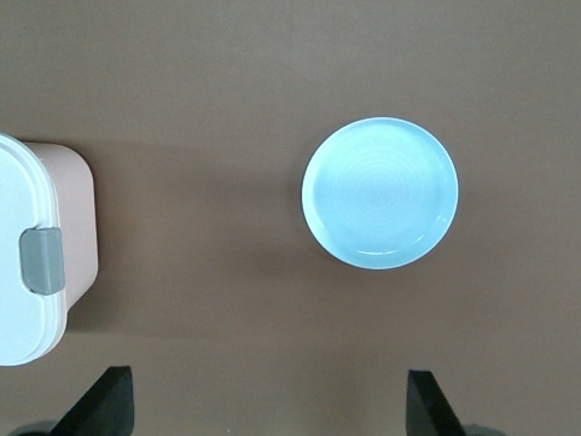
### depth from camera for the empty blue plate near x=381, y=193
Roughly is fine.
0.56 m

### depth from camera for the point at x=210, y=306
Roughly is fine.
0.62 m

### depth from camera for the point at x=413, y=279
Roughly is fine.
0.59 m

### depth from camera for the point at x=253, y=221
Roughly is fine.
0.59 m

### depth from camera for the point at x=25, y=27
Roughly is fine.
0.55 m

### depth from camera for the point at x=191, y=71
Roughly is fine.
0.55 m

